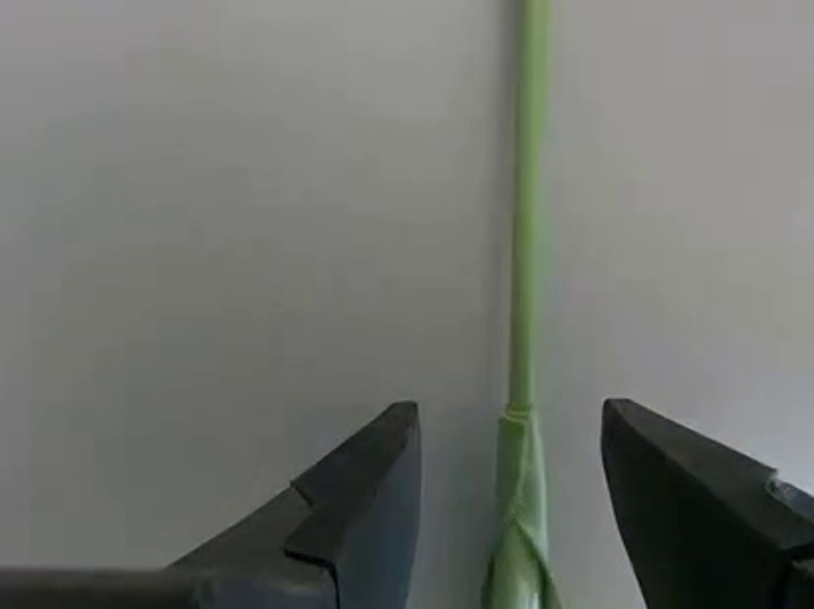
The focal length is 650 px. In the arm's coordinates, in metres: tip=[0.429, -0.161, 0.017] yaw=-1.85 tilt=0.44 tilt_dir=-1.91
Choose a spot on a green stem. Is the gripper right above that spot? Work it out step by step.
Green stem: at (529, 256)
Where the gripper would land: (463, 392)
Gap right in the image ≈ 0.012 m
Gap up in the image ≈ 0.025 m
Image right, in the arm's axes = (cos(yaw), sin(yaw)) = (cos(-1.85), sin(-1.85)) = (-0.276, -0.961)
Image up, in the arm's axes = (-sin(yaw), cos(yaw)) = (0.961, -0.276)
Move = gap right × image right + gap up × image up = 0.012 × (-0.276, -0.961) + 0.025 × (0.961, -0.276) = (0.021, -0.018) m
Target = tip + move = (0.429, -0.161) + (0.021, -0.018) = (0.450, -0.179) m
Length of the move = √(0.021² + (-0.018)²) = 0.028 m
Lined up (within 0.02 m)? 0.028 ≥ 0.02, so no
